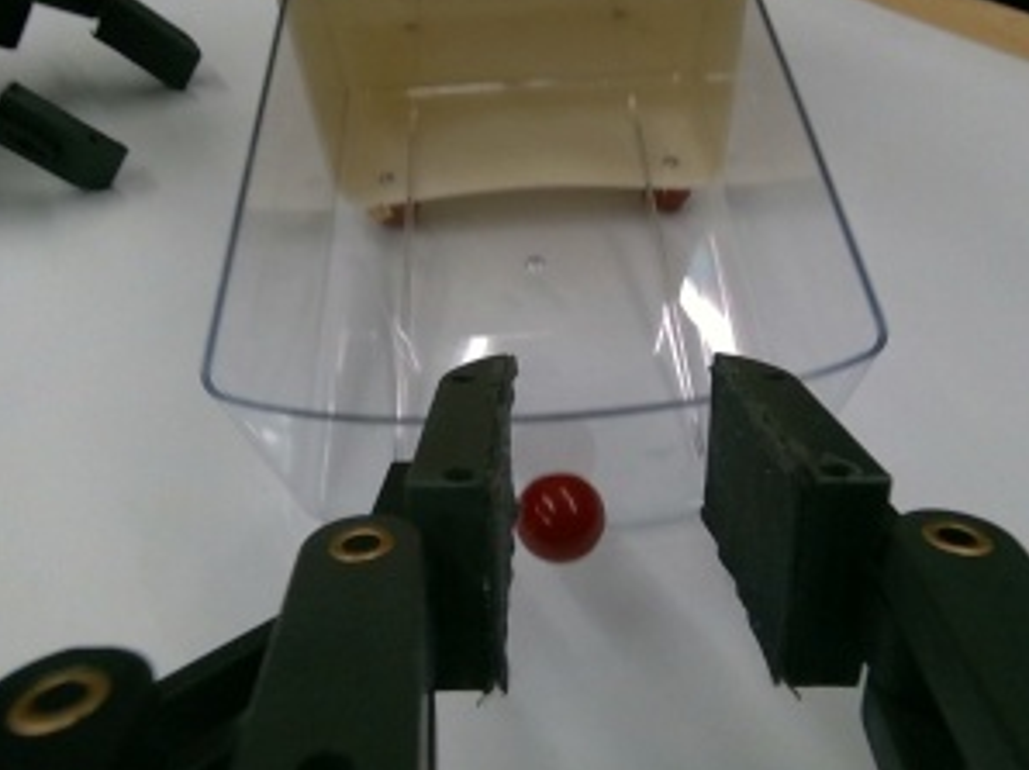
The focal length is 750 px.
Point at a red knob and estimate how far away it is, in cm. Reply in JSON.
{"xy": [561, 519], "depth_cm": 12.1}
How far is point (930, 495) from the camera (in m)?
0.179
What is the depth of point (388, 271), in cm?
24.1
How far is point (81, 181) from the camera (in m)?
0.272
